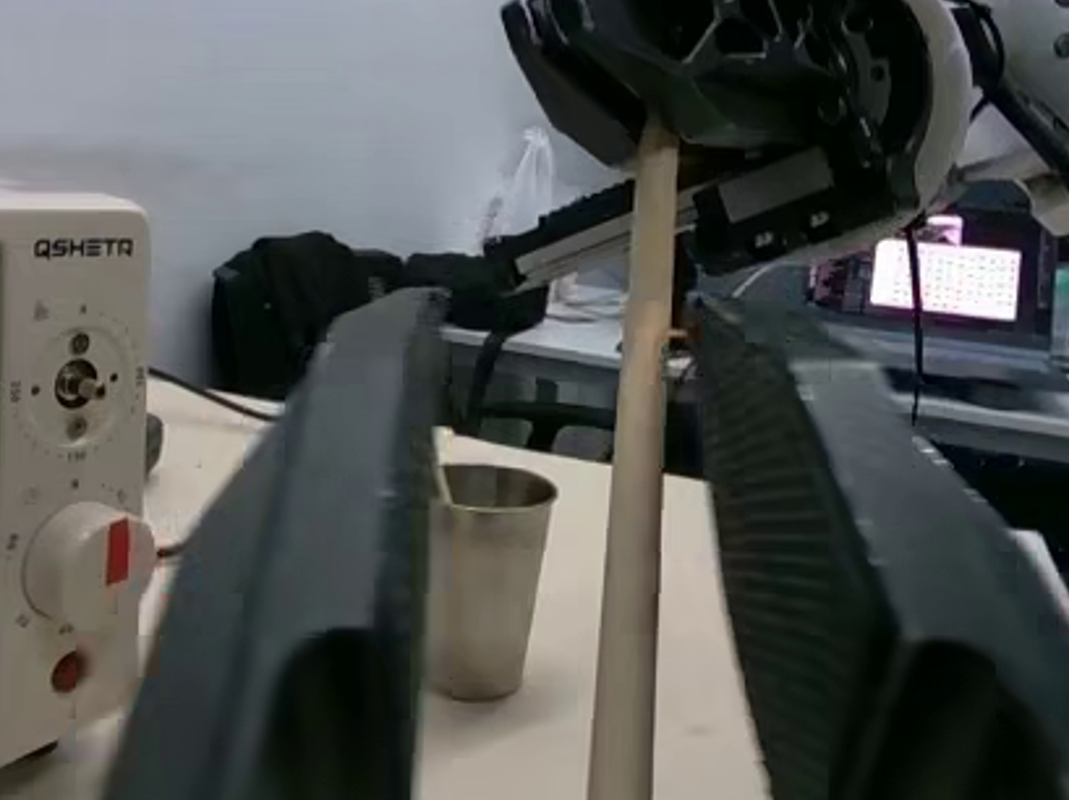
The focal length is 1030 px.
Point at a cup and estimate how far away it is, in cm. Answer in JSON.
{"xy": [487, 576], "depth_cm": 43.7}
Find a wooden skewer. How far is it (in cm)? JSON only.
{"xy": [633, 498], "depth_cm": 10.3}
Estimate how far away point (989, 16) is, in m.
0.261
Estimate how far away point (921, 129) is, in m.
0.214
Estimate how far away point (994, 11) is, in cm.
27.2
